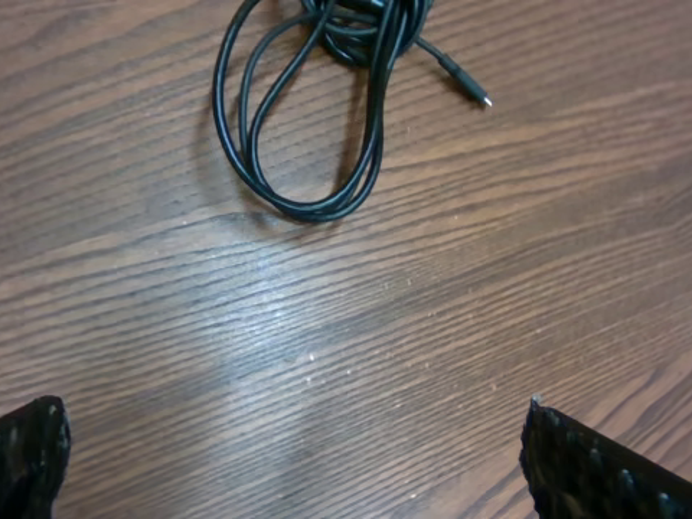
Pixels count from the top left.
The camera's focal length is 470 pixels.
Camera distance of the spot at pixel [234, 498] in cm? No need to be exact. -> Somewhere near 20 centimetres.
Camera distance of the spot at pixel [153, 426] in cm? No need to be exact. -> Somewhere near 19 centimetres.
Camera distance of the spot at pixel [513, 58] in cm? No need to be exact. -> Somewhere near 31 centimetres.
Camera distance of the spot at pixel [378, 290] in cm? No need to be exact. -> Somewhere near 24 centimetres.
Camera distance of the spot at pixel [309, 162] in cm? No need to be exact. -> Somewhere near 25 centimetres.
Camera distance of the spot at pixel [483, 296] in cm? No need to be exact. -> Somewhere near 26 centimetres.
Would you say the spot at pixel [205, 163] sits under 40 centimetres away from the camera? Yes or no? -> yes
